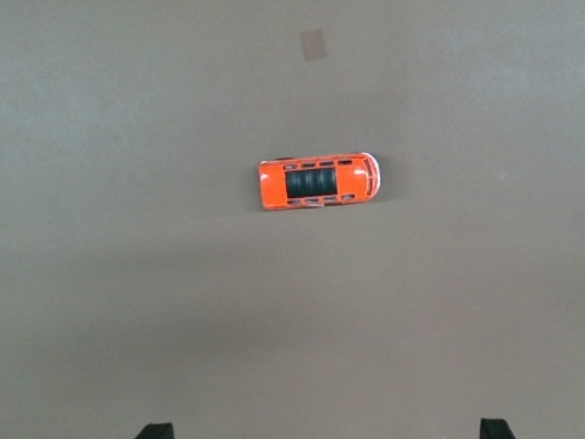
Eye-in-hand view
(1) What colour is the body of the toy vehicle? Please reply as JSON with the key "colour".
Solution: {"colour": "orange"}
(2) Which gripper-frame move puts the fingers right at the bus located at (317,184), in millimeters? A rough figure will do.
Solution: left 36 mm, up 82 mm and forward 355 mm
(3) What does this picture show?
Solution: It shows an orange toy van or bus lying on a plain grey-brown surface, with the dark tips of a gripper at the bottom edge.
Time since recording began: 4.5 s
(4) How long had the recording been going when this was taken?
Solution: 4.5 seconds
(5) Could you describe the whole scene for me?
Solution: A small orange toy van or bus with a dark panel on its roof sits on a plain grey-brown surface. A small, slightly darker brown patch is on the surface above it, and two black gripper tips poke in at the bottom edge. The rest of the surface is empty.
